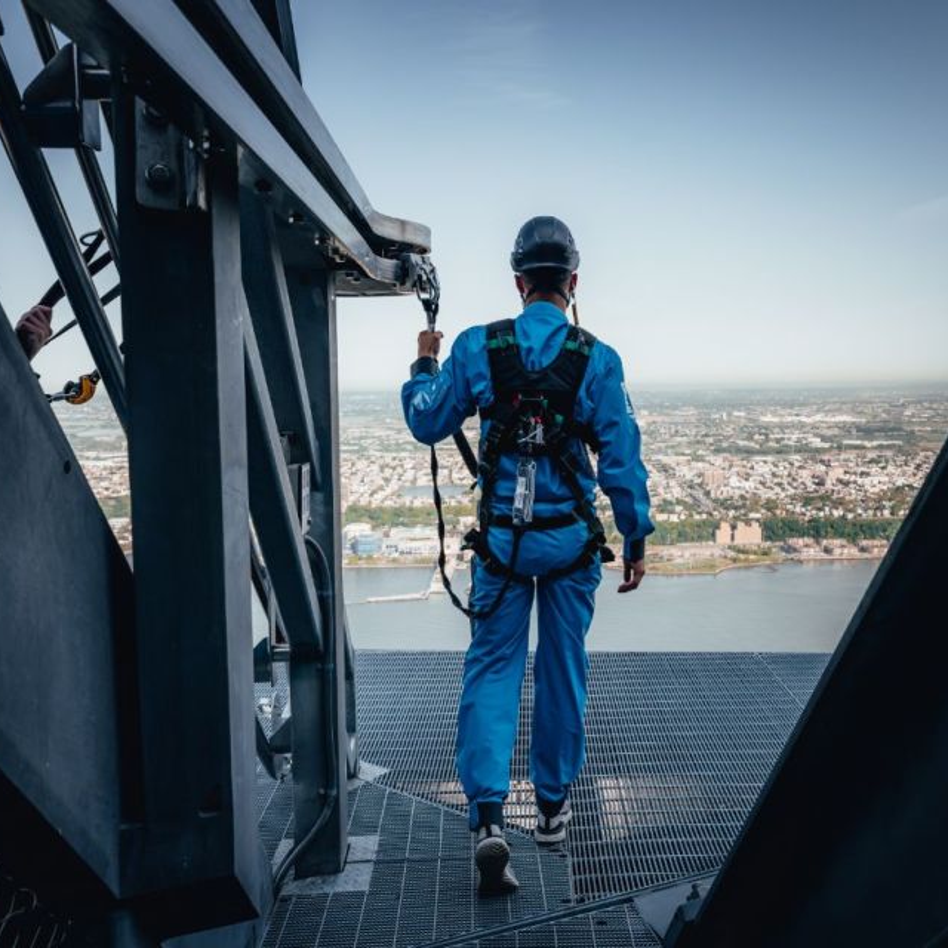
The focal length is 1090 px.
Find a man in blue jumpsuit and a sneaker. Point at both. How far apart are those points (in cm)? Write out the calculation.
Man in blue jumpsuit: at (532, 550), depth ≈ 289.4 cm
Sneaker: at (492, 852), depth ≈ 276.6 cm
Difference in the image plane ≈ 76.3 cm
Depth difference = 289.4 − 276.6 = 12.8 cm
Distance = √(difference in the image plane² + depth difference²) = √(76.3² + 12.8²) = 77.4 cm
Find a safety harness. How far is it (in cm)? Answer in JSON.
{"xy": [531, 440], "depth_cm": 286.1}
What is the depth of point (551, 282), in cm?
300.0
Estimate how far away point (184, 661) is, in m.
1.717
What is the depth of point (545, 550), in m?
2.896
